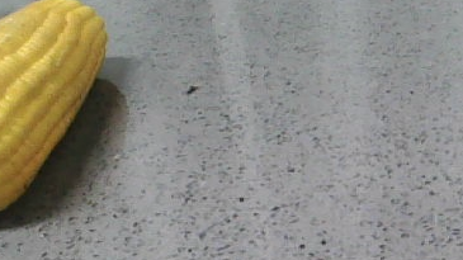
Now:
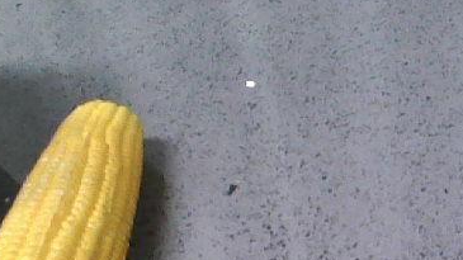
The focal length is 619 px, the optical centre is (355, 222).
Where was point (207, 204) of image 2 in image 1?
[164, 100]
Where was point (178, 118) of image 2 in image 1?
[145, 44]
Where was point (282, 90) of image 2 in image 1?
[253, 28]
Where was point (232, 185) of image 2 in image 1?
[193, 87]
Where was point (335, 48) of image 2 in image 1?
[310, 3]
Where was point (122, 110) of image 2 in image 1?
[88, 8]
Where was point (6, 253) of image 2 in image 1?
out of view
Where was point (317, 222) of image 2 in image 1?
[278, 113]
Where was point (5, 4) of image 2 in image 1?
out of view
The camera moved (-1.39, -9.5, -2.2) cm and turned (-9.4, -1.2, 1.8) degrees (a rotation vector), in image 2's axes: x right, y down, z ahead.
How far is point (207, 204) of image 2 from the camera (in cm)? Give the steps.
In image 1: (164, 100)
Lens distortion: small
Without the rotation = (164, 100) rotated by (9.4, 1.2, -1.8) degrees = (164, -3)
Parallax in y = -3 - 204 = -207 px
Pixels from centre = -3 - 222 = -225 px
Depth = (focal length · move down - pixels from centre · move ahead) / parallax = (619 · (-9.5) - (-225) · (-2.2)) / (-207) = (-5880.5 - 495) / (-207) = -6375.5 / (-207) = 30.8 cm
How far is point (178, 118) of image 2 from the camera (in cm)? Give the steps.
In image 1: (145, 44)
Lens distortion: small
Without the rotation = (145, 44) rotated by (9.4, 1.2, -1.8) degrees = (139, -64)
Parallax in y = -64 - 118 = -182 px
Pixels from centre = -64 - 222 = -286 px
Depth = (focal length · move down - pixels from centre · move ahead) / parallax = (619 · (-9.5) - (-286) · (-2.2)) / (-182) = (-5880.5 - 629.2) / (-182) = -6509.7 / (-182) = 35.8 cm
